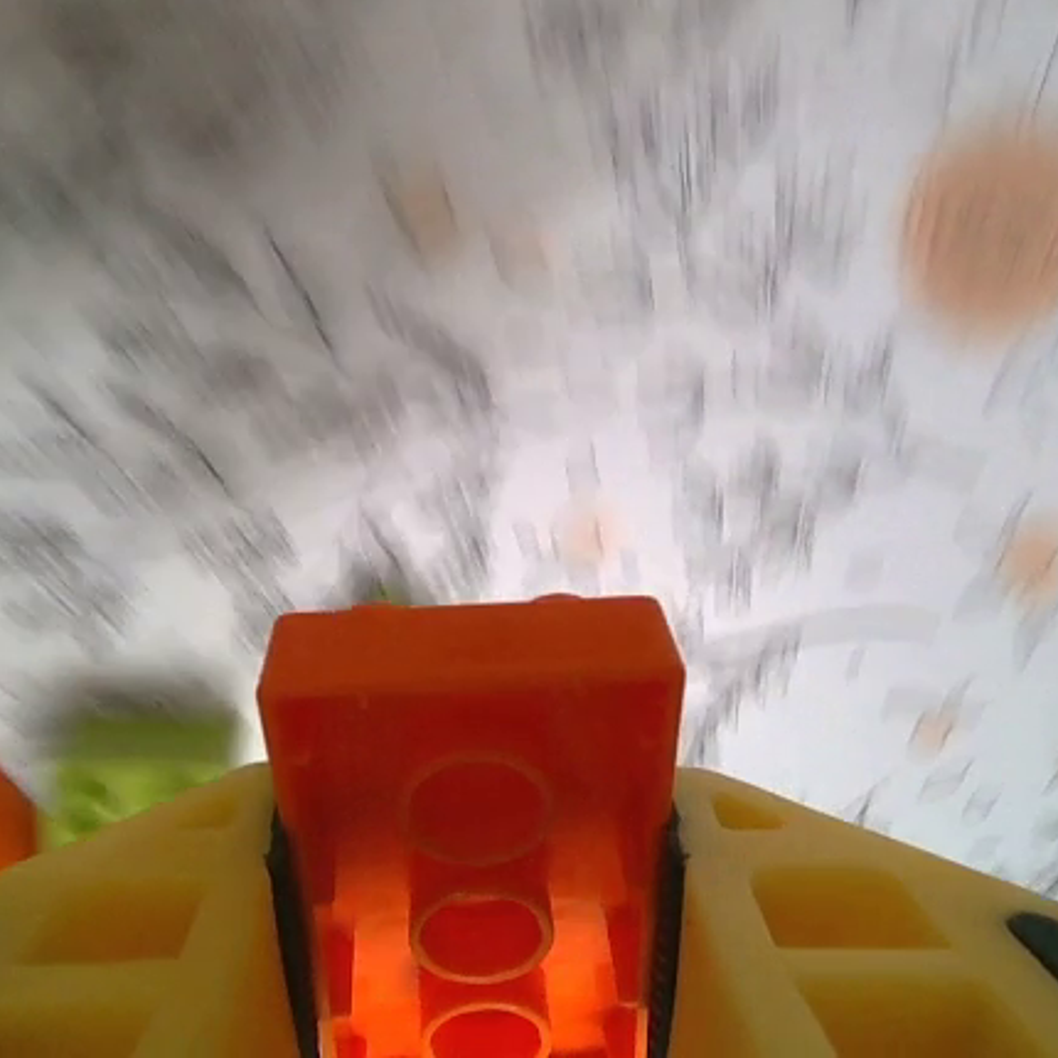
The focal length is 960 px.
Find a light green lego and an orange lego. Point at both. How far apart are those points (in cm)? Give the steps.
Light green lego: at (124, 763), depth: about 16.6 cm
Orange lego: at (476, 756), depth: about 7.3 cm
Difference in the image plane: about 6.6 cm
Depth difference = 16.6 - 7.3 = 9.3 cm
Straight-line distance = sqrt(difference in the image plane^2 + depth difference^2) = sqrt(6.6^2 + 9.3^2) = 11.4 cm
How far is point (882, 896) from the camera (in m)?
0.07
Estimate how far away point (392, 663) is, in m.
0.07
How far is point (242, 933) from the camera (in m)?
0.06
